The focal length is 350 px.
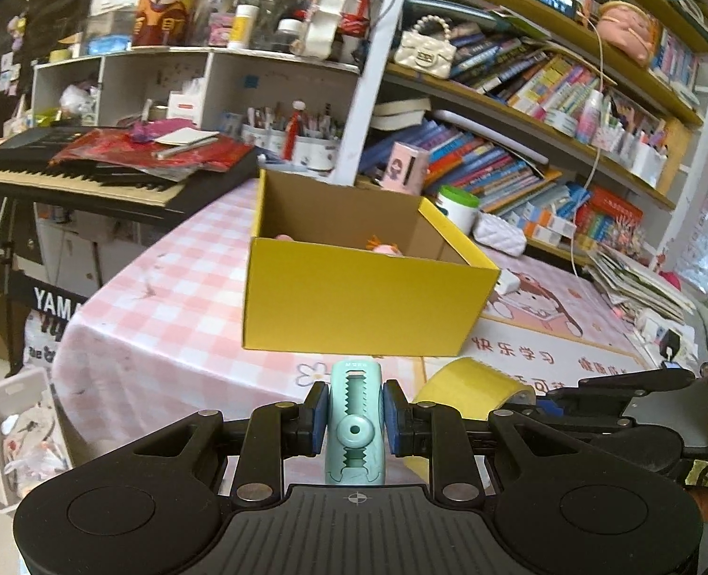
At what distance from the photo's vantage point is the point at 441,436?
0.079m

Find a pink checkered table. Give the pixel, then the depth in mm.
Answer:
[170,317], 320 mm

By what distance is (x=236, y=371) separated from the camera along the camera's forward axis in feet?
0.945

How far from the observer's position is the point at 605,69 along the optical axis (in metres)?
0.618

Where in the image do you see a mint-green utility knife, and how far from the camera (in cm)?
[355,427], 11.6 cm

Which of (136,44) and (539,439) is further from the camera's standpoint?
(136,44)

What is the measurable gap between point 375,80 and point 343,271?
55.6 cm

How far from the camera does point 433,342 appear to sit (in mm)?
360

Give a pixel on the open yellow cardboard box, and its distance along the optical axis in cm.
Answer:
(358,299), 30.7 cm

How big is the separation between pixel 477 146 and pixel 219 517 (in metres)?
0.884

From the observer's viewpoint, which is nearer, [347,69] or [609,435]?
[609,435]

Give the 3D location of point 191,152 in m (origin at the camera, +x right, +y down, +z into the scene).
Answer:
(-0.327, -0.274, 0.619)

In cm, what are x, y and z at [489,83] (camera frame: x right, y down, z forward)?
(31.8, -48.8, 68.9)

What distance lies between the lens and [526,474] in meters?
0.058

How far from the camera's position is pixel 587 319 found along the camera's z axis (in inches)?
23.10

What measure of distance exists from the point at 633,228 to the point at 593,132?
0.324m

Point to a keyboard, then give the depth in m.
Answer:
(75, 172), 0.543 m

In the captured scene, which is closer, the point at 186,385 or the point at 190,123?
the point at 186,385

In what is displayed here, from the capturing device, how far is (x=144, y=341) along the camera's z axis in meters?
0.283

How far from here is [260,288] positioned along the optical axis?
28.1 cm

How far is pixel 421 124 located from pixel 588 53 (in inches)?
19.85
